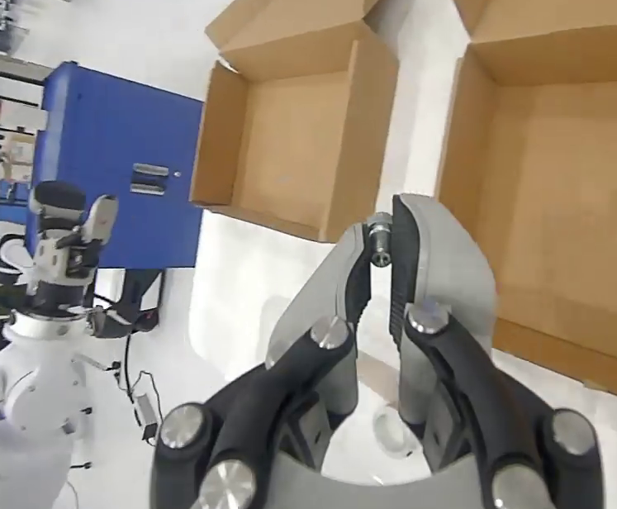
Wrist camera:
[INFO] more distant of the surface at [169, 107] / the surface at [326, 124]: surface at [169, 107]
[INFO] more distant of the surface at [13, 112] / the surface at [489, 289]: surface at [13, 112]
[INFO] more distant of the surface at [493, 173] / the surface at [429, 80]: surface at [429, 80]
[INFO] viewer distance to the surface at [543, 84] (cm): 29.2
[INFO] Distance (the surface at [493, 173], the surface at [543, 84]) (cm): 8.3
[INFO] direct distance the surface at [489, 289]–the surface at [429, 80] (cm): 35.3
